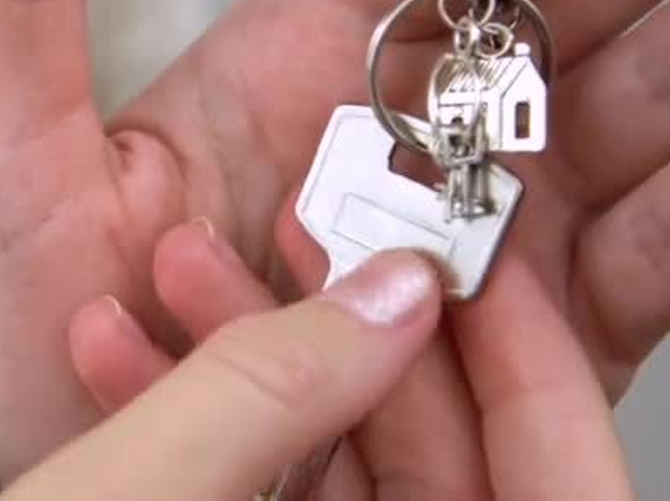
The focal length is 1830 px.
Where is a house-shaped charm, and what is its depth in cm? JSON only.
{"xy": [495, 99], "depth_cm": 22.4}
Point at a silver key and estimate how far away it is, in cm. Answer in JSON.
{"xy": [395, 204], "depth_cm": 23.1}
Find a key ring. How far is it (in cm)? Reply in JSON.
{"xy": [412, 2], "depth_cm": 23.7}
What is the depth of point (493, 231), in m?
0.224
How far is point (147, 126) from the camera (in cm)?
27.4
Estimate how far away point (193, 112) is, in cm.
27.1
